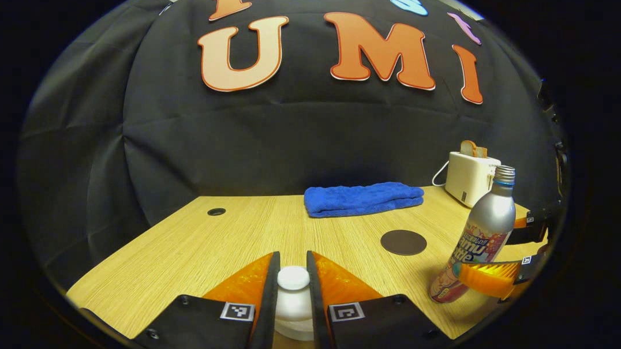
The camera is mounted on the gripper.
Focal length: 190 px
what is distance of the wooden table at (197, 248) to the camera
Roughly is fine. Around 0.29 m.
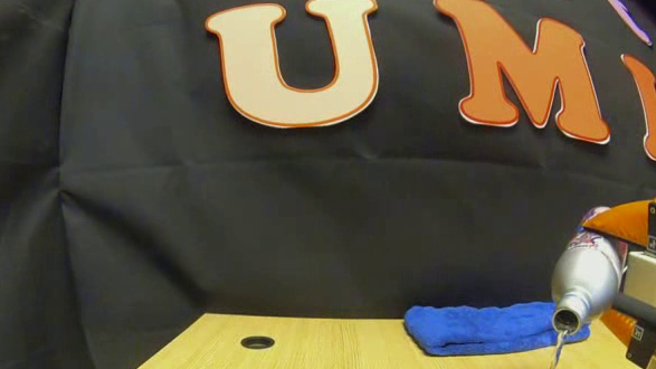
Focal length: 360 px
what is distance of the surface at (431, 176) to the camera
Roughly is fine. Around 0.64 m.
